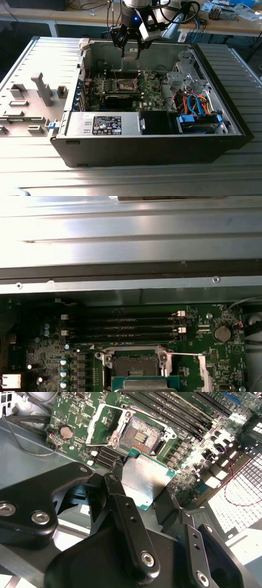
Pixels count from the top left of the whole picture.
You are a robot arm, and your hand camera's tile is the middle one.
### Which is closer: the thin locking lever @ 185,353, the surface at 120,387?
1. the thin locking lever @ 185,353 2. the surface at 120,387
2

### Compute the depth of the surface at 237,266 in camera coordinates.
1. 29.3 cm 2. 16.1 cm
2

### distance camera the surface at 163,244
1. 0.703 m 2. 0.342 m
2

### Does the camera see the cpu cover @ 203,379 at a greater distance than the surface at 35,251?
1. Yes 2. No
2

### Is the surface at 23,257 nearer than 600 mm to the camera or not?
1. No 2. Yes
2

